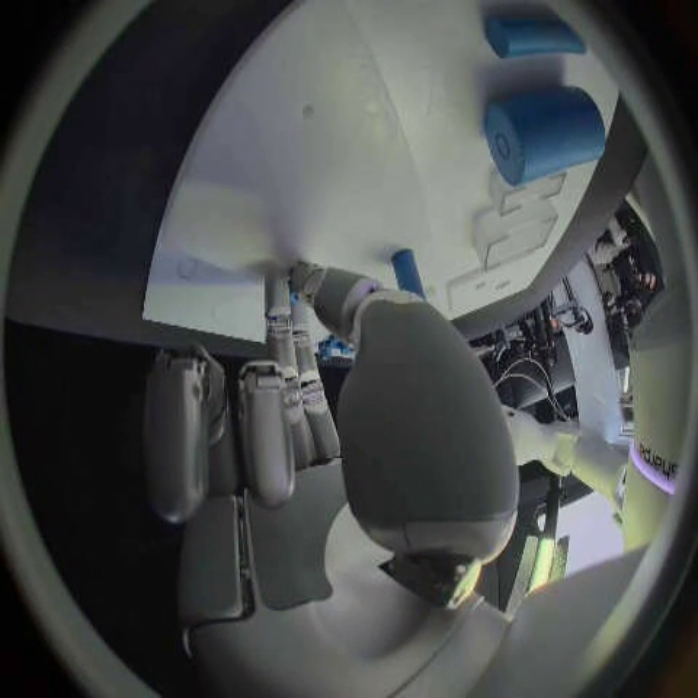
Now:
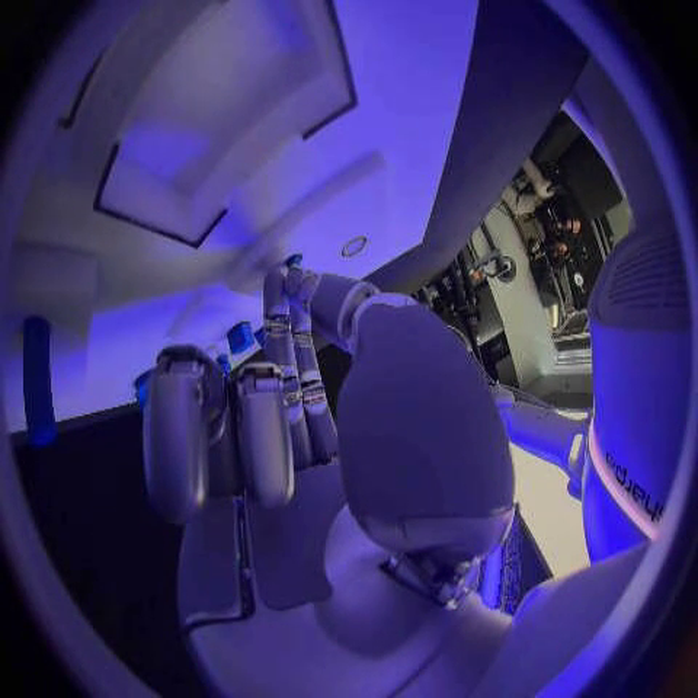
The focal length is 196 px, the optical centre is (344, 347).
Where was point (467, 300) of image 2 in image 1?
[547, 342]
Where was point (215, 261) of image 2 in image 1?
[458, 273]
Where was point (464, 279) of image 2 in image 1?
[546, 324]
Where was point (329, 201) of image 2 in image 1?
[507, 262]
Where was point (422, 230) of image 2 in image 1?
[530, 280]
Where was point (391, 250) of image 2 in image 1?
[511, 290]
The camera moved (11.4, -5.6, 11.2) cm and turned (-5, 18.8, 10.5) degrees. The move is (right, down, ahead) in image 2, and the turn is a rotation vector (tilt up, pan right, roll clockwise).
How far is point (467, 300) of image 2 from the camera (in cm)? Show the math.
Same point in image 1: (547, 342)
Lens distortion: too large to triangulate
Depth: about 53.8 cm
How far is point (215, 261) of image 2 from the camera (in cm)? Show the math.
Same point in image 1: (458, 273)
Lens distortion: too large to triangulate
Depth: about 9.0 cm
